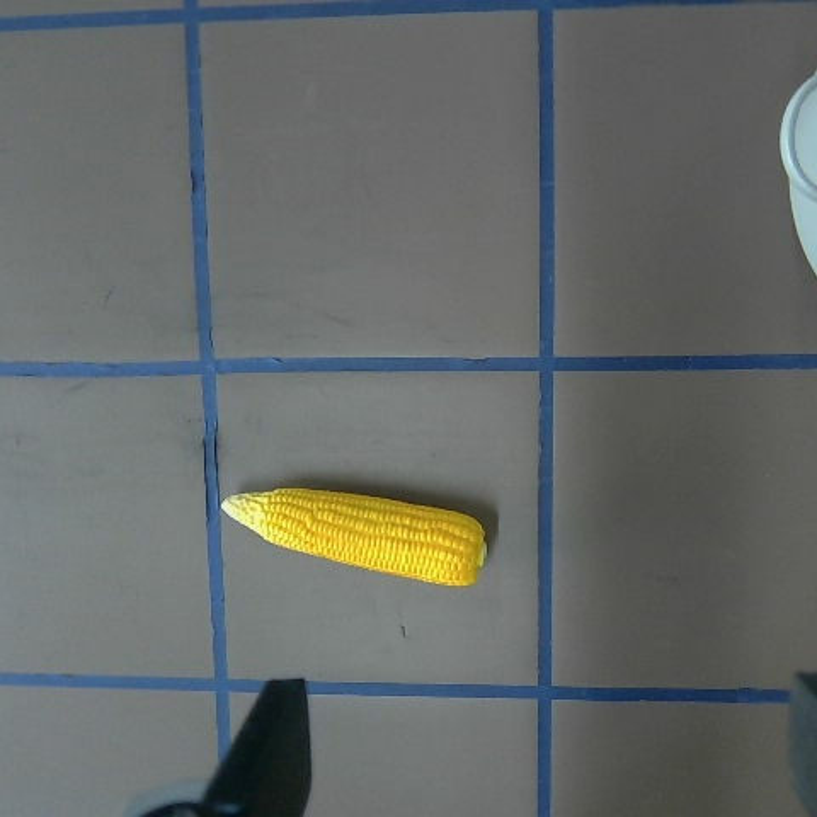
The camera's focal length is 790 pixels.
the corn, width
Round it.
Answer: 2 inches
How long is the corn?
a) 4 inches b) 7 inches
Answer: b
what depth is the corn at
a) 20 inches b) 13 inches c) 49 inches d) 32 inches
Answer: a
